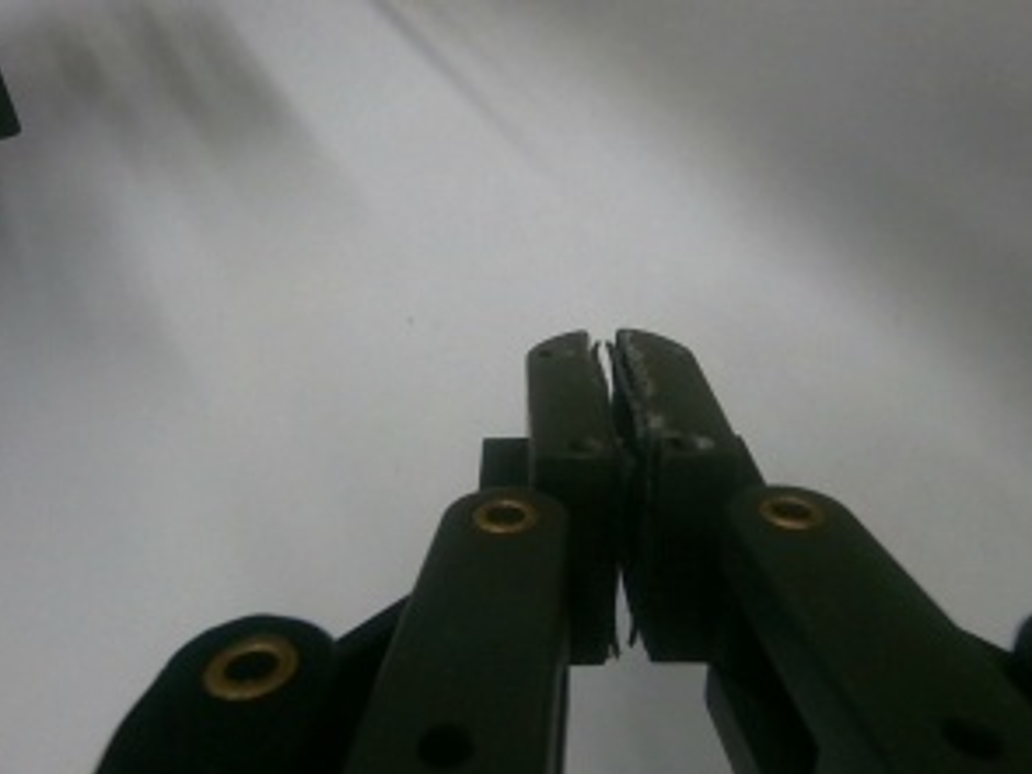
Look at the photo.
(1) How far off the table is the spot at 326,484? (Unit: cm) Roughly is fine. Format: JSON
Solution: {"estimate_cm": 0}
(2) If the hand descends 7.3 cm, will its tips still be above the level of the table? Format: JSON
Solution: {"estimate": false}
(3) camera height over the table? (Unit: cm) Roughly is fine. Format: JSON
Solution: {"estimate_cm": 13}
